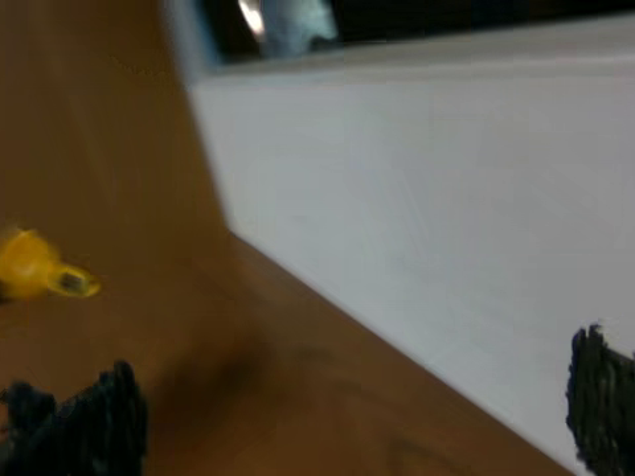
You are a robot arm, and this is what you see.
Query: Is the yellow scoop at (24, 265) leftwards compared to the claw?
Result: Yep
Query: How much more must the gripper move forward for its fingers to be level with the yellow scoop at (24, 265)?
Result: 11.2 in
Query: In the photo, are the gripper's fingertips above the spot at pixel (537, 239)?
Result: Nope
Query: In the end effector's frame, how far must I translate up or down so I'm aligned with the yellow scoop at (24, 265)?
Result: 4.8 in down
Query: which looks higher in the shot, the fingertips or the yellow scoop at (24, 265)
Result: The yellow scoop at (24, 265)
